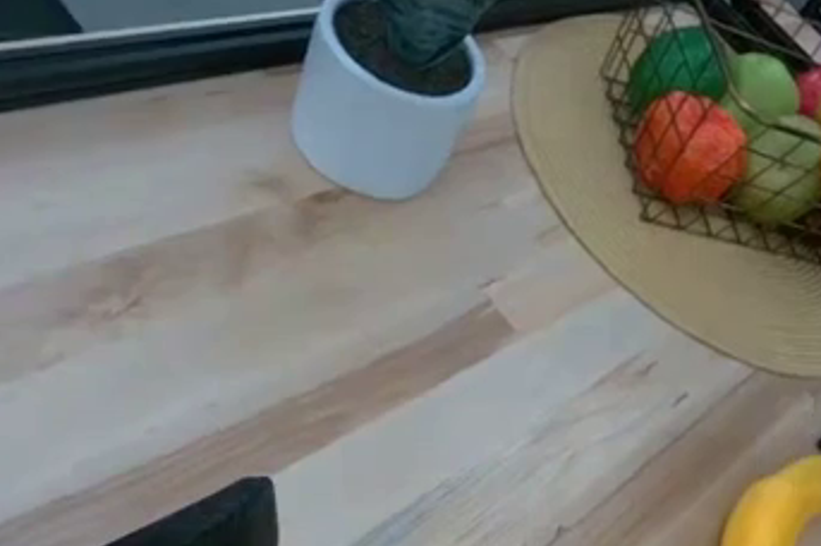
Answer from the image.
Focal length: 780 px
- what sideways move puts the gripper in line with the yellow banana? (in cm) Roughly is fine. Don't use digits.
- Right: sixteen centimetres.
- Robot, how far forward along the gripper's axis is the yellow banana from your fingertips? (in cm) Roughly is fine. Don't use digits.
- Twenty-eight centimetres.
